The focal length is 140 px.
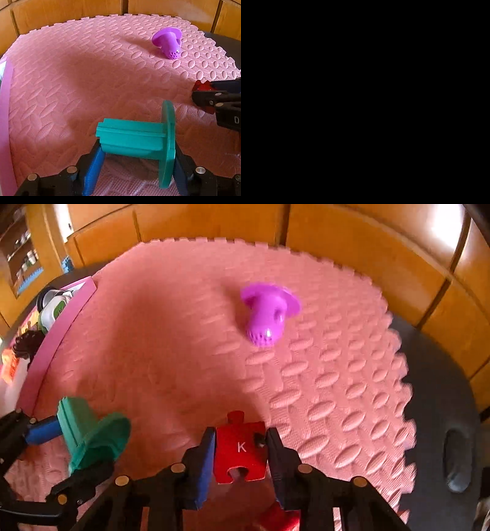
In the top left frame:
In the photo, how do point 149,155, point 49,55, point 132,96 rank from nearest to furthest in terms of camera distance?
point 149,155
point 132,96
point 49,55

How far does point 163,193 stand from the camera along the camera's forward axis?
0.314ft

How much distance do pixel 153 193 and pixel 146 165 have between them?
2.7cm

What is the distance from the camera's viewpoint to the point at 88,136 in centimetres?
13.5

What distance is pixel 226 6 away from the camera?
36.6 centimetres

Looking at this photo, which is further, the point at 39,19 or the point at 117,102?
the point at 39,19

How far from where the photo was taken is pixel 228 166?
10.3 centimetres

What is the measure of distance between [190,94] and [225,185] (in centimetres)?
13.5

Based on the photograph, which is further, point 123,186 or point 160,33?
point 160,33

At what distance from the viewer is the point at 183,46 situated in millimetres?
259

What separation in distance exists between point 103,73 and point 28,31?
1.307 feet

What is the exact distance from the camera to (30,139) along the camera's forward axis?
13.0 centimetres

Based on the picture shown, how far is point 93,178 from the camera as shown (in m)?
0.079

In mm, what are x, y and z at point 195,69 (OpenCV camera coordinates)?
(125, -50, 209)

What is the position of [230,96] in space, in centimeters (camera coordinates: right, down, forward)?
(9.6, -0.3, 9.6)

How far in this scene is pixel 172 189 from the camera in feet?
0.319

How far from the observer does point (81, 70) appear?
20.5 centimetres

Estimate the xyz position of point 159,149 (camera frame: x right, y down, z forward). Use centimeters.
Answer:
(2.7, 3.6, 9.0)

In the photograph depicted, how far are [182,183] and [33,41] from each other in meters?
0.409

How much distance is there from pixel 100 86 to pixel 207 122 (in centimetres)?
14.2

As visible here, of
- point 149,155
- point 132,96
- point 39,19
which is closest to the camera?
point 149,155

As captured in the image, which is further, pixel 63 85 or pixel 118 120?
pixel 63 85

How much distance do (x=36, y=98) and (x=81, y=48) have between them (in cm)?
13.1
